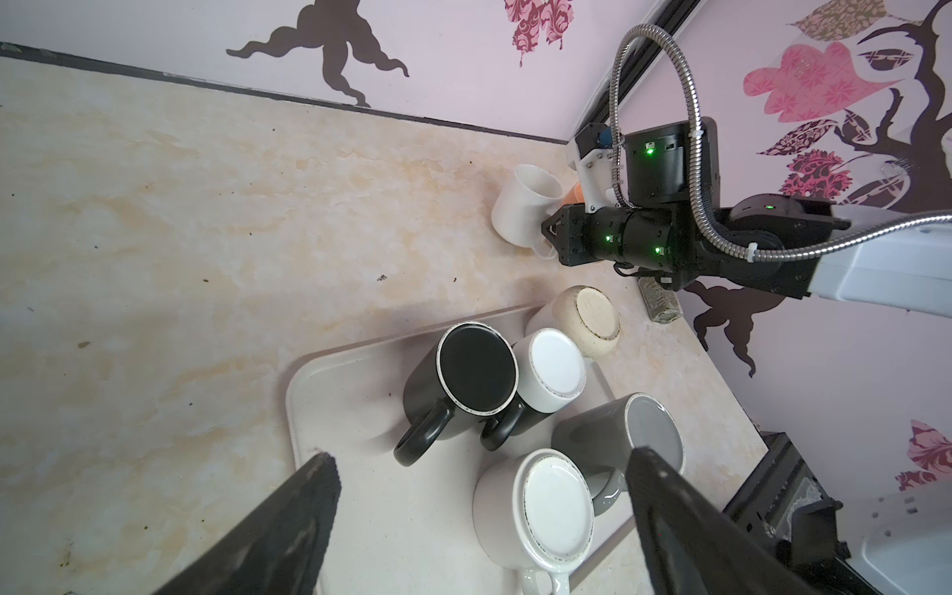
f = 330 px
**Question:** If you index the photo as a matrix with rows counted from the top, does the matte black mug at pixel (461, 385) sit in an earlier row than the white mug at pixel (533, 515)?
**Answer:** yes

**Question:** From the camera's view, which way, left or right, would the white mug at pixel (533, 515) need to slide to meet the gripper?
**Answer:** left

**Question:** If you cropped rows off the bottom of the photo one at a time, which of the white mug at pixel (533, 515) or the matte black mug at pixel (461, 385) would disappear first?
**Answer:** the white mug

